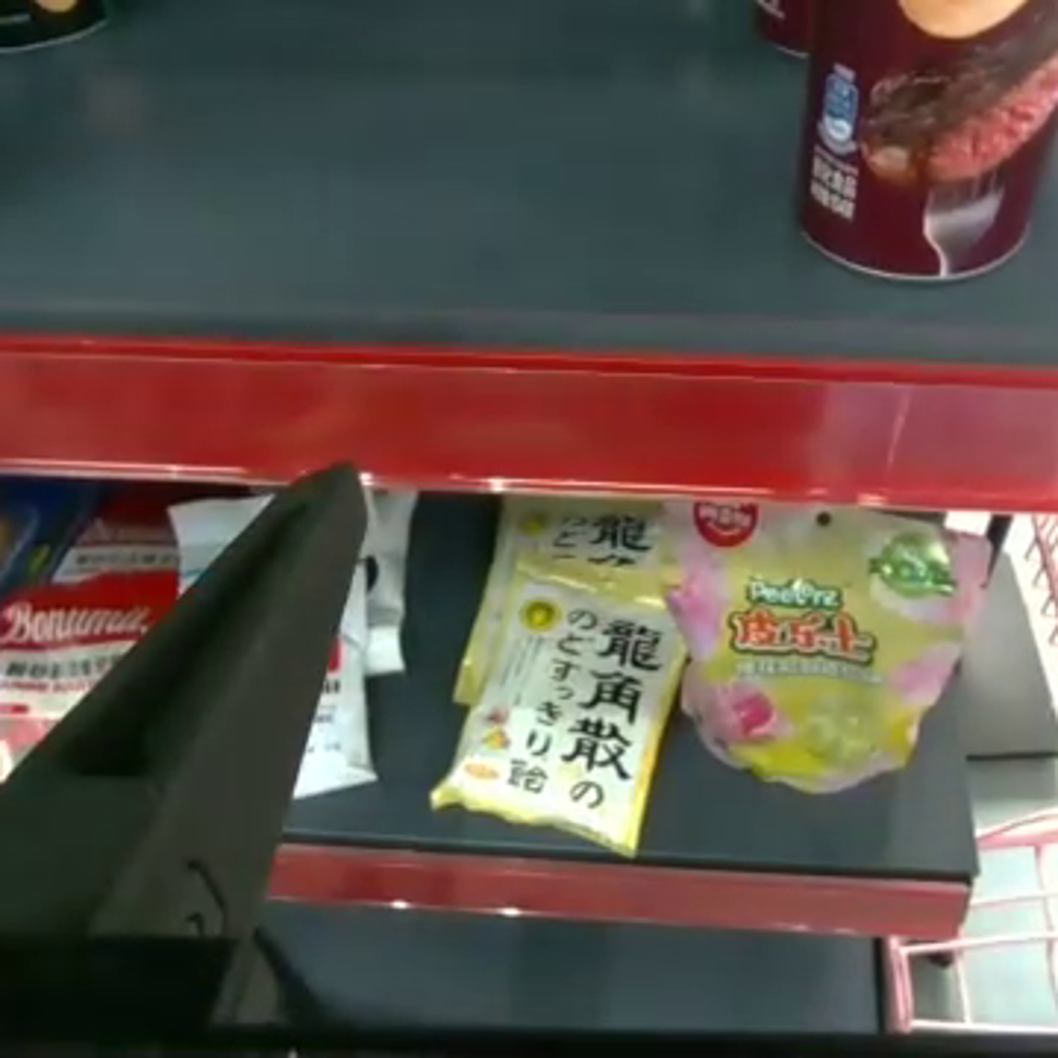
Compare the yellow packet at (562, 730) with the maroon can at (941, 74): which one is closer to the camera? The maroon can.
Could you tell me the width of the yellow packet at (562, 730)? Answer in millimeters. Approx. 119 mm.
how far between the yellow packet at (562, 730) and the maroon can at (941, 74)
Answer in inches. Approx. 18.4 in.
